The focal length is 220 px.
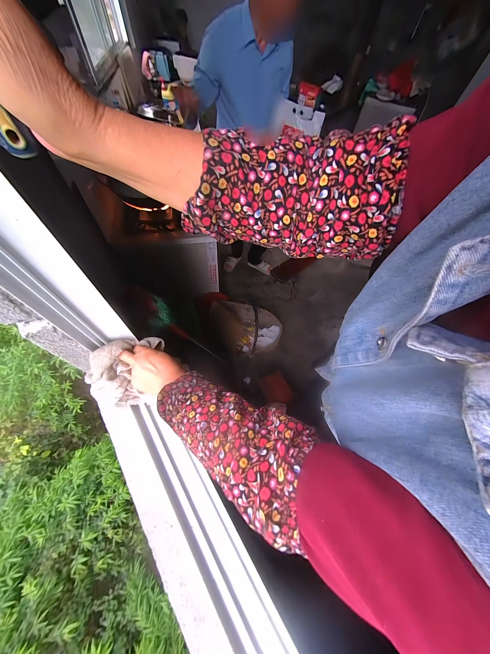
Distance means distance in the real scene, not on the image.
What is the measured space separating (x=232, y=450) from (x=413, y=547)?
155 millimetres

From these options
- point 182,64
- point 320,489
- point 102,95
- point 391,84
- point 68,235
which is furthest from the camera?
point 182,64

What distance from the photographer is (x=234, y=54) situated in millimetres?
809

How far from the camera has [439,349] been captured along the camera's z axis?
0.388 ft

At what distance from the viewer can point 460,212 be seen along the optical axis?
151 millimetres

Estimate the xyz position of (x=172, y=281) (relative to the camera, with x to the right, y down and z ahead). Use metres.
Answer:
(-0.451, -0.281, 1.336)

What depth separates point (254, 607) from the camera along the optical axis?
13.65 inches

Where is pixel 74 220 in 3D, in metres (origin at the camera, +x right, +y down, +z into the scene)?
(-0.722, -0.448, 0.911)

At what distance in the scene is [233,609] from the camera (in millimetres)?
329

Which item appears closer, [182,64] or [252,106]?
[252,106]

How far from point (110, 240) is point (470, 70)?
8.130ft

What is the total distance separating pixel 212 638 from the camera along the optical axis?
1.040 ft

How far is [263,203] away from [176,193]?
83 millimetres

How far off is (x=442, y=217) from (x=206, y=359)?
137.3 cm

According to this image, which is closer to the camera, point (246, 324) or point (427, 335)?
point (427, 335)

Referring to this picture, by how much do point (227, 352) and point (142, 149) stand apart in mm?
1343

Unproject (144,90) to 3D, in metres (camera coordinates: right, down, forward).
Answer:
(-0.822, -1.943, 1.771)

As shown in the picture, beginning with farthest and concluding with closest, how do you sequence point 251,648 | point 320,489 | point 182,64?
point 182,64
point 251,648
point 320,489

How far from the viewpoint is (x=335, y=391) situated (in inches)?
10.37

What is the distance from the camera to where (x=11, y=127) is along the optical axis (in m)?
0.155

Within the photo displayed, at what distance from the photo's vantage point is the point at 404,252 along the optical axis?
192 millimetres

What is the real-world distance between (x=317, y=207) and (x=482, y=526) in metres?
0.237

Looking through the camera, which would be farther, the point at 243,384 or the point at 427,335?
the point at 243,384
